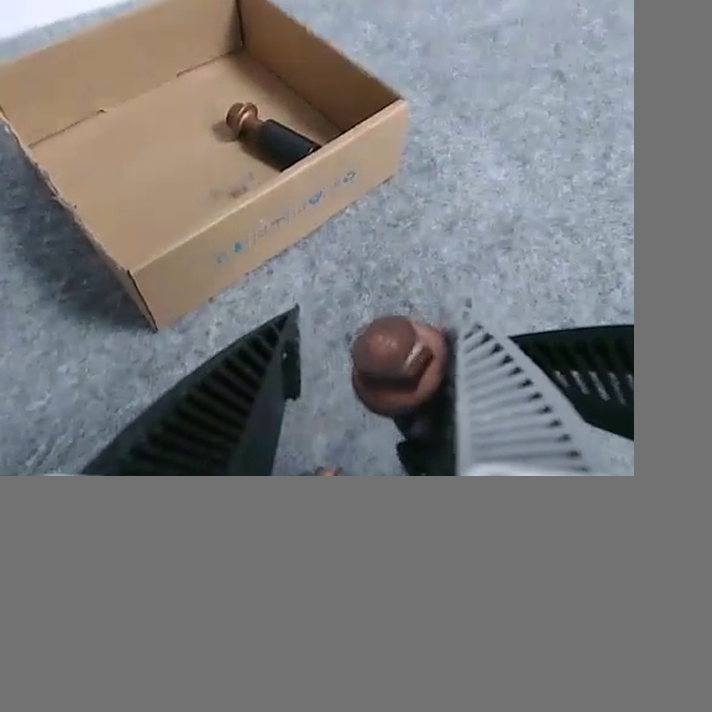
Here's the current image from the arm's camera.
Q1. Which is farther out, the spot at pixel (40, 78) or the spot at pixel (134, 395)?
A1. the spot at pixel (40, 78)

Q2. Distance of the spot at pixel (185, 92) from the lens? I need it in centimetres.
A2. 33.3 cm

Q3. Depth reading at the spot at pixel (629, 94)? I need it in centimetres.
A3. 32.9 cm

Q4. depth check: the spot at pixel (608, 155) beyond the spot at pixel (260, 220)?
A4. yes

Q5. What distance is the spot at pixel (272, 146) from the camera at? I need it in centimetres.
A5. 28.9 cm

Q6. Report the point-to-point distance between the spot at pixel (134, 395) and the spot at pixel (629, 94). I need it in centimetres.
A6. 31.7 cm

